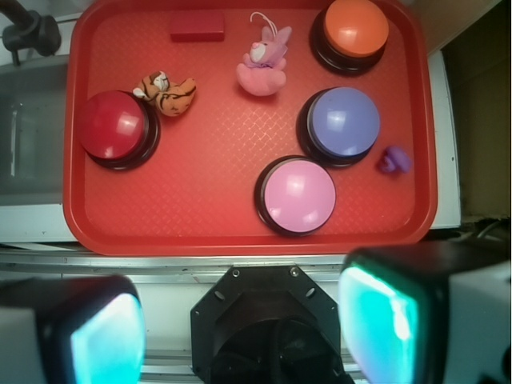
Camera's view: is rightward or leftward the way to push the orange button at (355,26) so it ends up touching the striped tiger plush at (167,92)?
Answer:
leftward
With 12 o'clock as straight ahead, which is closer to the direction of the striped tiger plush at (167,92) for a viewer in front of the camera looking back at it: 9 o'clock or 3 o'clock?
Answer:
3 o'clock
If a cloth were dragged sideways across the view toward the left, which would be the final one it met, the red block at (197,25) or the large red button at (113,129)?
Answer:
the large red button
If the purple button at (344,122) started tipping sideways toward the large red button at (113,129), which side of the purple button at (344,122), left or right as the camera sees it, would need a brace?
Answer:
left
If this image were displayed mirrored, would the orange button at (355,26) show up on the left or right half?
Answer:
left
